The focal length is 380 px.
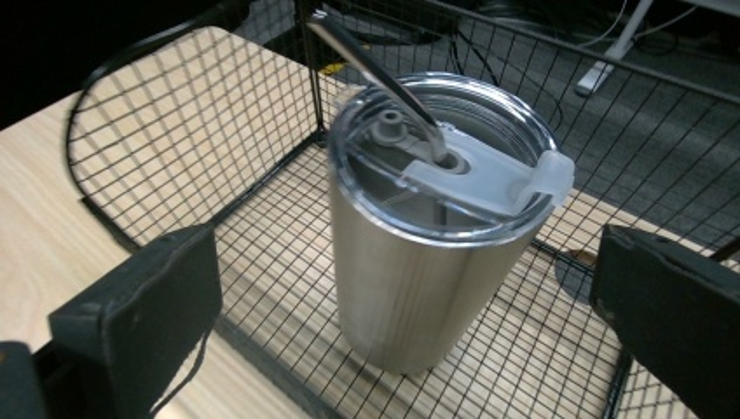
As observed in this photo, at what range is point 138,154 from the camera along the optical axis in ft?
1.239

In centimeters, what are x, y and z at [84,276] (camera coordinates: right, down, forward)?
(-22.7, 5.4, 30.0)

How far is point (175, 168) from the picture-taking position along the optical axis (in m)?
0.366

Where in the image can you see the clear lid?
(445, 157)

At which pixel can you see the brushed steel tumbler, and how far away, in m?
[419,262], 0.129 m

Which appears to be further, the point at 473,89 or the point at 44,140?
the point at 44,140

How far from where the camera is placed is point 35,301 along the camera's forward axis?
288 mm

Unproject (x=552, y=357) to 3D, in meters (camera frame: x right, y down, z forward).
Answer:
(0.127, 0.103, 0.262)

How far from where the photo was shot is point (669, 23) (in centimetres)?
148.5

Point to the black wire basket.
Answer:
[175, 149]

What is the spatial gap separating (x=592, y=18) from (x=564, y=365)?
1.846m

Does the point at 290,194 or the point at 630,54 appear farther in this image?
the point at 630,54

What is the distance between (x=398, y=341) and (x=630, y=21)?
67.08 inches

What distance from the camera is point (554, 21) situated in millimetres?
1607

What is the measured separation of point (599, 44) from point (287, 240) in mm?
1732

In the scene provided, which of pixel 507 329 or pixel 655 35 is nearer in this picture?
pixel 507 329

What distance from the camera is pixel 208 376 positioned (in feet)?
0.841

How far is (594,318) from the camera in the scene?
0.909 feet

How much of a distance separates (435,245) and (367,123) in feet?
0.215

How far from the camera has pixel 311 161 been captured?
37.1cm
